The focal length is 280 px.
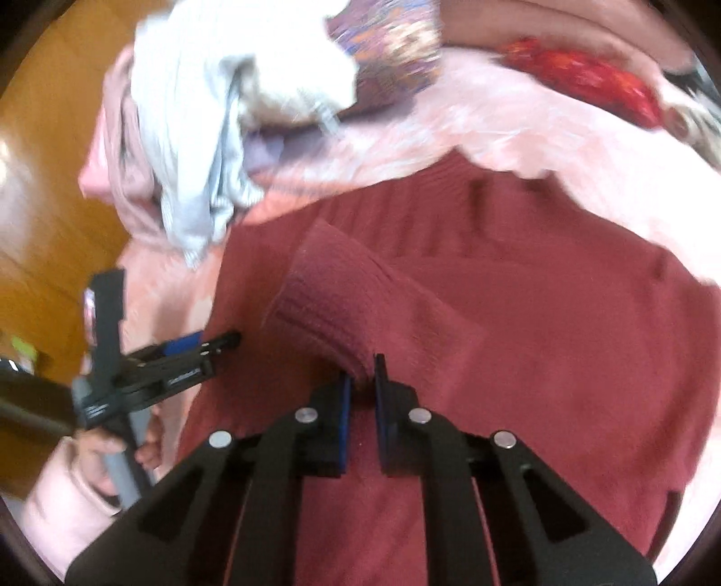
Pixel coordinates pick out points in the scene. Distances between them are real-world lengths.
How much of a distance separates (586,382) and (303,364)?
203 mm

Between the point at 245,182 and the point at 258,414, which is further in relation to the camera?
the point at 245,182

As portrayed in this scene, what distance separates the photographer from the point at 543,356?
0.481 ft

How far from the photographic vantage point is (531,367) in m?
0.15

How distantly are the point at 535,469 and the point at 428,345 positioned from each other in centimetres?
11.8

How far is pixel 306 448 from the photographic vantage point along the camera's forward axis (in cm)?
6.8

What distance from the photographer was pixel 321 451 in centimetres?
6.7

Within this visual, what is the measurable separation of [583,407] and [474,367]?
8.3 cm

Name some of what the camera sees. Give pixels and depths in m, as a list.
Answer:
- sweater (563, 338): 0.145 m

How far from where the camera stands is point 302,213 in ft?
0.90

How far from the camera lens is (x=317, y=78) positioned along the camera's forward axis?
0.21 meters

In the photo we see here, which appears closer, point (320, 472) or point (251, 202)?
point (320, 472)

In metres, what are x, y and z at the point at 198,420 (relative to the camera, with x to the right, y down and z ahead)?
(-0.153, 0.116, 0.207)

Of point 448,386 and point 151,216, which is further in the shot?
point 151,216

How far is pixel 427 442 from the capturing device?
6.6 centimetres

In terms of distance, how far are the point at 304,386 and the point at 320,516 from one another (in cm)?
10.1

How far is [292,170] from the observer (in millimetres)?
341

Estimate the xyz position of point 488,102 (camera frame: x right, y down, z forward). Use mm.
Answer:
(171, -263, 277)
